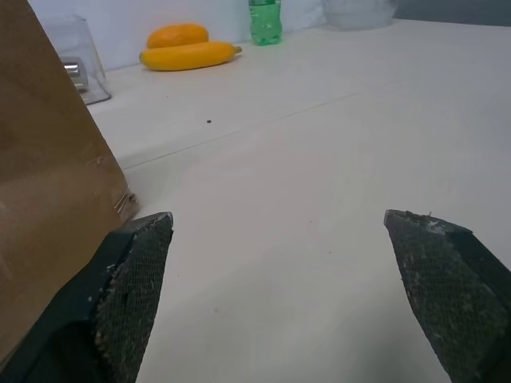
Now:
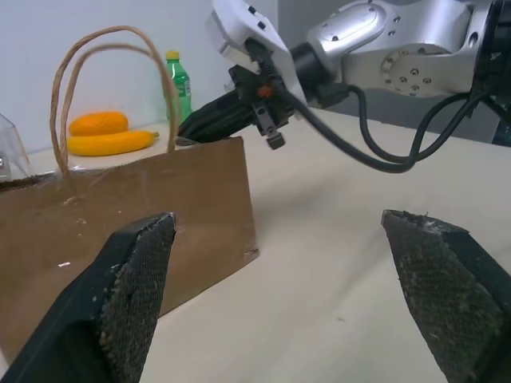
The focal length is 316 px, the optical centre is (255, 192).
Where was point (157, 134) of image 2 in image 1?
[239, 49]
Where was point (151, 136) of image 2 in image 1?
[232, 49]
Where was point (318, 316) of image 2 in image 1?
hidden
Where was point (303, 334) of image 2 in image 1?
hidden
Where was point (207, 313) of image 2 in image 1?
[295, 242]
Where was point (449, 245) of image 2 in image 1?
on the gripper
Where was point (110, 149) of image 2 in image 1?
[187, 63]
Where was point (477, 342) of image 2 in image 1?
on the gripper
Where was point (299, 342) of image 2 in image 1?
hidden
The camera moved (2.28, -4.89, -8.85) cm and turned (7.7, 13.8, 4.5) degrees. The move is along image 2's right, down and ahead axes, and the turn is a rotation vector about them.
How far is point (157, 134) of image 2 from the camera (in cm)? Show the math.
Match in image 1: (239, 49)
Lens distortion: small
Corrected for the turn = (239, 49) rotated by (-7.7, -13.8, -4.5) degrees = (153, 97)
Shift in y = 97 - 134 = -37 px
Pixels from centre = 97 - 192 = -95 px
Depth = (focal length * move down - pixels from centre * move ahead) / shift = (316 * (-4.89) - (-95) * (-8.85)) / (-37) = (-1545.24 - 840.75) / (-37) = -2385.99 / (-37) = 64.5 cm
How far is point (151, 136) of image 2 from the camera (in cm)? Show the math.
Match in image 1: (232, 49)
Lens distortion: small
Corrected for the turn = (232, 49) rotated by (-7.7, -13.8, -4.5) degrees = (146, 97)
Shift in y = 97 - 136 = -39 px
Pixels from centre = 97 - 192 = -95 px
Depth = (focal length * move down - pixels from centre * move ahead) / shift = (316 * (-4.89) - (-95) * (-8.85)) / (-39) = (-1545.24 - 840.75) / (-39) = -2385.99 / (-39) = 61.2 cm
